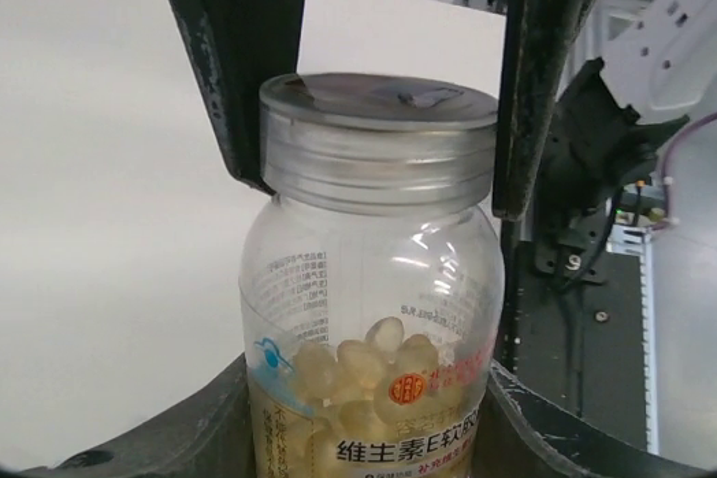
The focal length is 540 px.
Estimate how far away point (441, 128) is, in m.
0.079
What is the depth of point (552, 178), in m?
0.488
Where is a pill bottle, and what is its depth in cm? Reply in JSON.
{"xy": [370, 280], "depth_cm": 8.7}
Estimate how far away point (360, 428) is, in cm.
9.7
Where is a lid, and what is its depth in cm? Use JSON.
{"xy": [355, 143], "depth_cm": 7.8}
